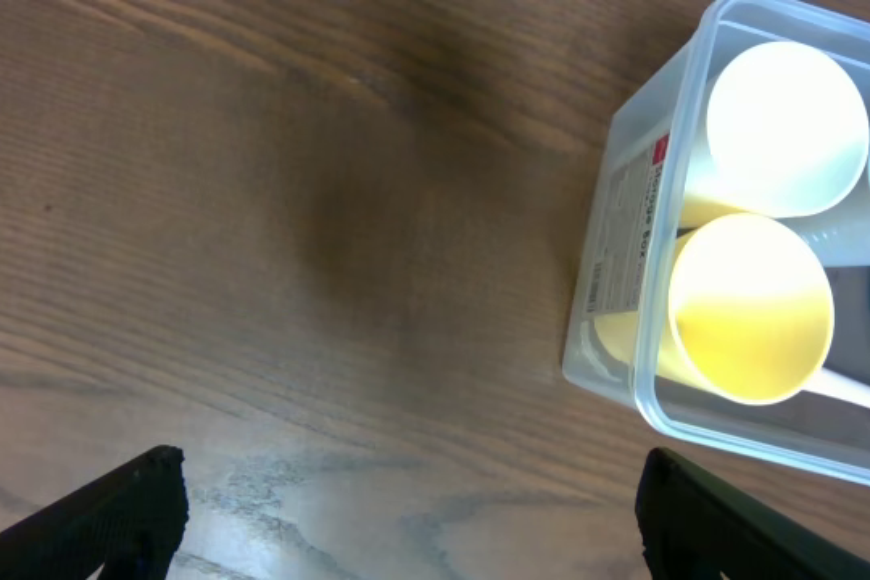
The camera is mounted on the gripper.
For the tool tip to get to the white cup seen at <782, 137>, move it sixteen centimetres right, three centimetres up and sixteen centimetres forward.
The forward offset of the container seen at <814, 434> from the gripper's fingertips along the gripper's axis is seventeen centimetres.
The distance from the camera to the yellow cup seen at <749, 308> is twenty-four centimetres.
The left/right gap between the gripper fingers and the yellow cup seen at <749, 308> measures sixteen centimetres right.
